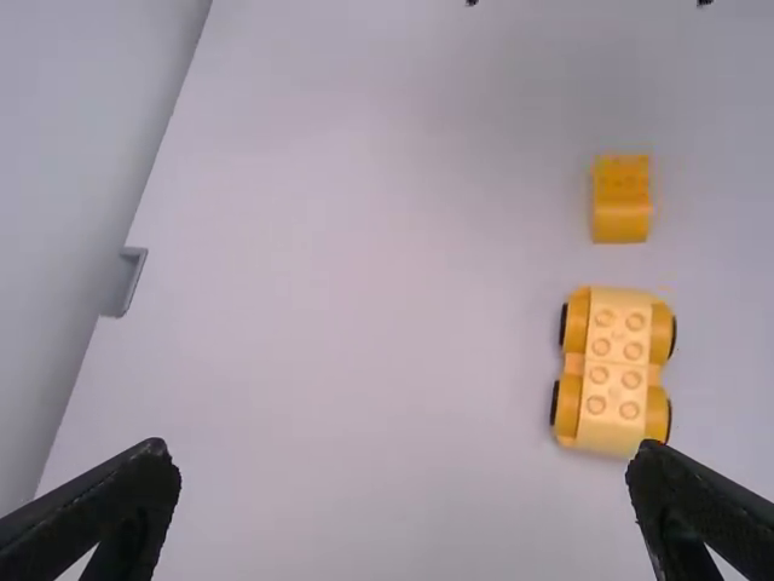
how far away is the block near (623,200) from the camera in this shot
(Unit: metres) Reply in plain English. Maybe 0.292 meters.
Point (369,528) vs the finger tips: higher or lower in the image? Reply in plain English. In the image, point (369,528) appears lower than the finger tips.
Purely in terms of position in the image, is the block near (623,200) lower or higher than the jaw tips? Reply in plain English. In the image, the block near (623,200) appears higher than the jaw tips.
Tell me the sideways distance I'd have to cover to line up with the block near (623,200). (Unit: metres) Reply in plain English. 0.140 meters to the right.
